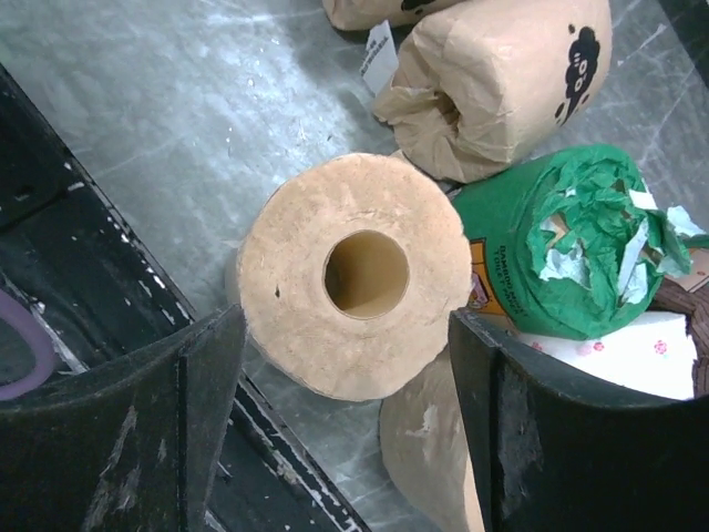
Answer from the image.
Is the tool tip left of the white sticker at (380,65)? Reply YES or NO.
YES
Is the gripper currently to the right of the green-wrapped roll at (574,246), so that it must move left? Reply YES or NO.
NO
Is the white sticker at (380,65) still farther away than 9 centimetres along the line the tool tip is pointing? Reply YES or NO.
YES
How far forward until the jaws are level with the green-wrapped roll at (574,246)? Tell me briefly.
The green-wrapped roll at (574,246): 6.2 centimetres.
depth from camera for the plain tan roll at (380,302)
Tell me briefly.
Looks like 21.0 centimetres.
How far should you strafe to line up with the plain tan roll at (380,302)? Tell me briefly.
Around 1.1 centimetres right.
